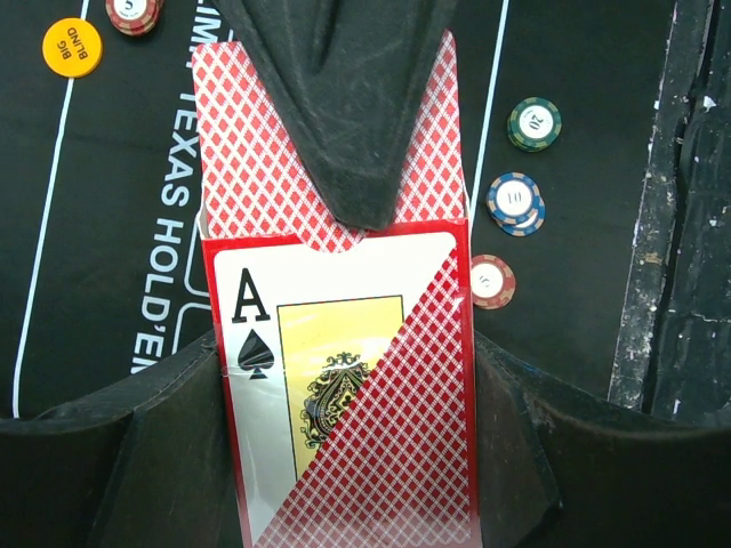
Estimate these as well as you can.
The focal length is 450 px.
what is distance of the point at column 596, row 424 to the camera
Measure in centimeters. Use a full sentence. The range from the camera to the point at column 596, row 424 is 6.3 cm.
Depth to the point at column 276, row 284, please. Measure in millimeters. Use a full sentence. The estimated depth of the point at column 276, row 284 from the camera is 108 mm.
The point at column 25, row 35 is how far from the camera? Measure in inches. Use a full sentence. The point at column 25, row 35 lies at roughly 14.6 in from the camera.
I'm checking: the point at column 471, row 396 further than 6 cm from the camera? yep
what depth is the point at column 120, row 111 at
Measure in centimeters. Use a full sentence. The z-distance from the camera to the point at column 120, row 111 is 36.6 cm.
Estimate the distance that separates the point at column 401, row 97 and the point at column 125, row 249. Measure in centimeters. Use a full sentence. As the crow flies, the point at column 401, row 97 to the point at column 125, row 249 is 33.5 cm.
